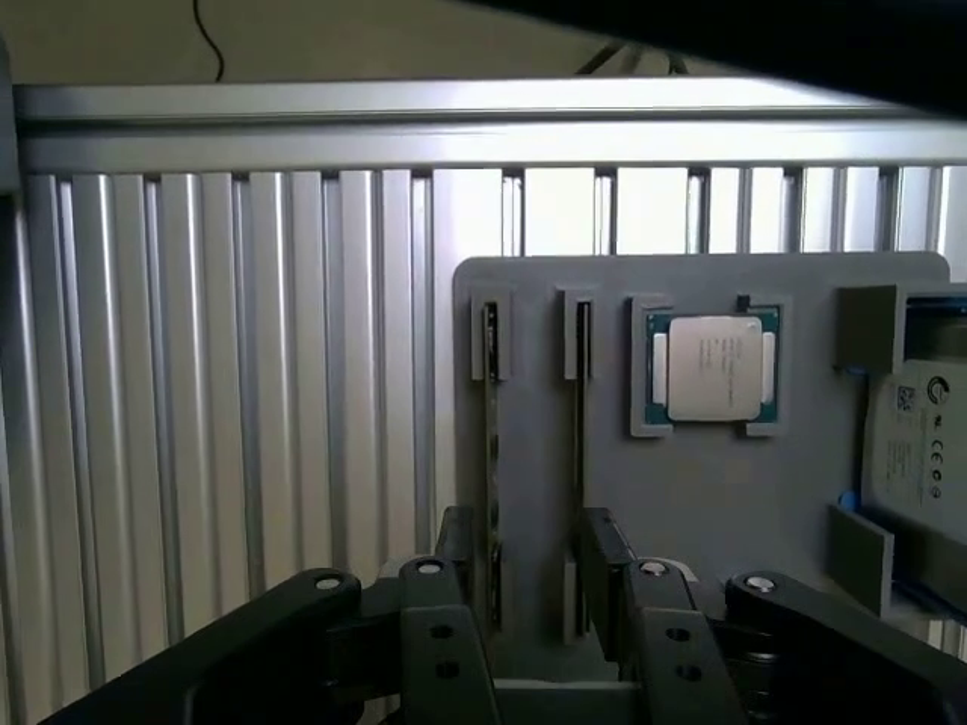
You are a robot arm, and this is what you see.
From this photo, how wide is the processor chip at pixel (713, 351)? Answer in millimetres. Answer in JSON.

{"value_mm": 38}

Could you estimate how far the processor chip at pixel (713, 351) is from the camera? Answer in millimetres. Answer in JSON.

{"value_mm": 237}

